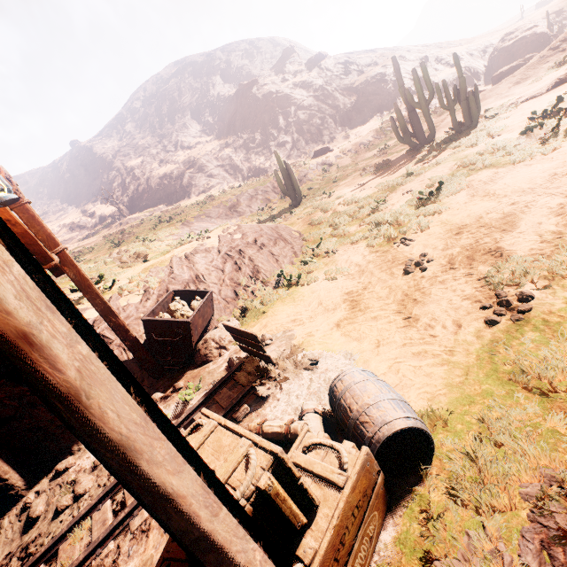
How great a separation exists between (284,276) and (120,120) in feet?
312

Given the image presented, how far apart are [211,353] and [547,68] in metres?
28.6

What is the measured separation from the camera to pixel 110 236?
33781 millimetres

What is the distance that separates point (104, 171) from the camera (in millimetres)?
66625

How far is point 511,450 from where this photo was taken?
220 cm

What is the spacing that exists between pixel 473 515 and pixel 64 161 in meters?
105

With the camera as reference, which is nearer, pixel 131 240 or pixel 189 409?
pixel 189 409

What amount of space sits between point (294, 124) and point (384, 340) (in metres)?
52.0

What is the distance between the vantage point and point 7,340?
0.93 metres

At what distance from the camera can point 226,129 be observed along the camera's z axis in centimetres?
6012

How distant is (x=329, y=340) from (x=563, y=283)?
3.33 meters

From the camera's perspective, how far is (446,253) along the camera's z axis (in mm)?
5887

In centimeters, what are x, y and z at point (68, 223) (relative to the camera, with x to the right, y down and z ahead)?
(-4341, -1208, 5728)

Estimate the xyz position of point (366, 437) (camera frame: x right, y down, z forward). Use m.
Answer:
(0.72, 1.33, 2.46)

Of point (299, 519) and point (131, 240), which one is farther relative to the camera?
point (131, 240)

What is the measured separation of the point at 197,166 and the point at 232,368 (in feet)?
181

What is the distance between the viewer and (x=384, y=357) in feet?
13.2

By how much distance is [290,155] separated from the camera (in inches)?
1784

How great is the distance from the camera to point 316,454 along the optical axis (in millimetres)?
2381

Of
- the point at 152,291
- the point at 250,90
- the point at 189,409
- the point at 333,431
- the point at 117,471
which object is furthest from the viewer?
the point at 250,90

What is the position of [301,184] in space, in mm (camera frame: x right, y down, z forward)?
(1827, -9936, 28516)

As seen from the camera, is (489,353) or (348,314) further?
(348,314)

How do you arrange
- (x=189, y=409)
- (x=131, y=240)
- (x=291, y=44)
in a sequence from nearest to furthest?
(x=189, y=409) → (x=131, y=240) → (x=291, y=44)
